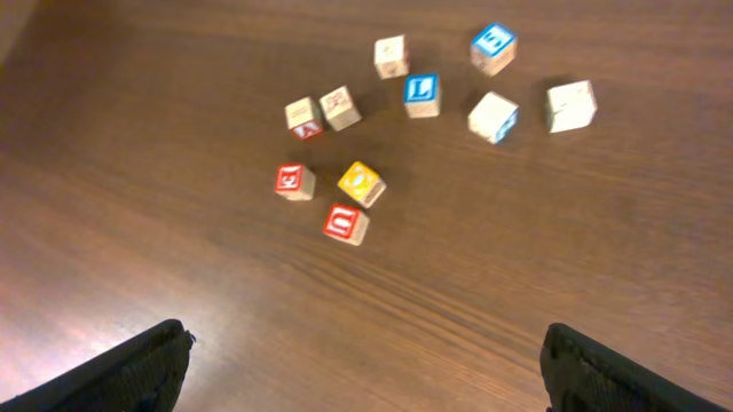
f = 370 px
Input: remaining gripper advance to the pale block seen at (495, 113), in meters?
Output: 0.271
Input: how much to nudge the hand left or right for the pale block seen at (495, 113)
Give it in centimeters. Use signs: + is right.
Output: 11.8
